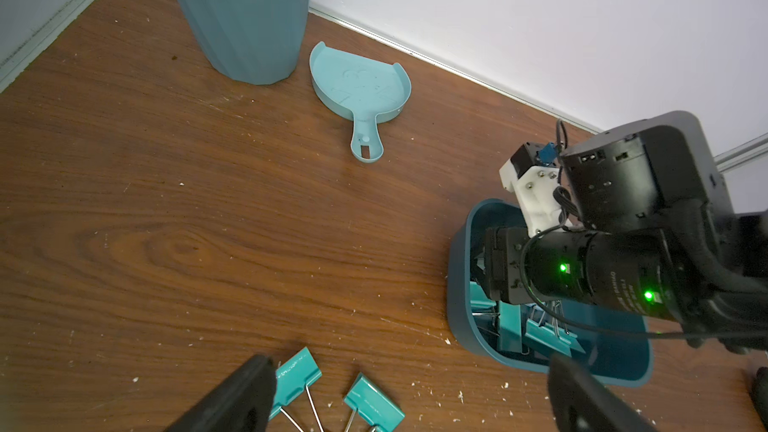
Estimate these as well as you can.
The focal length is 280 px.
The teal binder clip at column 365, row 399 stays put while the light-teal dustpan at column 362, row 88 is moved to it. Is that move closer to the camera or farther from the camera?
A) farther B) closer
Answer:
B
What direction should the gripper shift laterally to get farther from the teal binder clip at column 365, row 399?
A) right B) left
Answer:
A
For reaching the light-teal dustpan at column 362, row 88, does the teal binder clip at column 365, row 399 go up or down in the picture?
A) up B) down
Answer:
A
Please indicate whether the light-teal dustpan at column 362, row 88 is to the right or left of the gripper jaws in the image.
A) left B) right
Answer:
A
